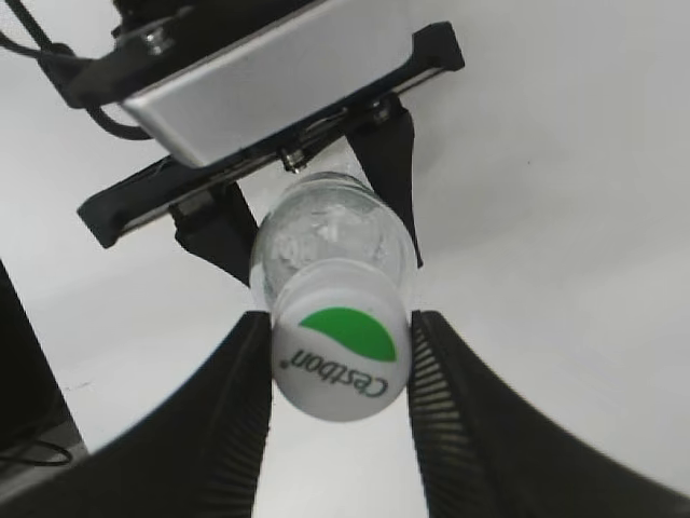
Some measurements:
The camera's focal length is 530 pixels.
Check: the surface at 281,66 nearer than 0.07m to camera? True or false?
false

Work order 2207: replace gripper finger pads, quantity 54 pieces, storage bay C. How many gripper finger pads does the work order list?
The work order lists 54 pieces.

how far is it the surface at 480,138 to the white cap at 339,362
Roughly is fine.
0.22m

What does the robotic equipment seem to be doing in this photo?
A gripper seems to be grasping or handling a clear bottle by its sides.

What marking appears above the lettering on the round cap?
A green leaf-like shape is printed on it.

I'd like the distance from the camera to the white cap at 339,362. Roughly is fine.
0.12m

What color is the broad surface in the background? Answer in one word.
White

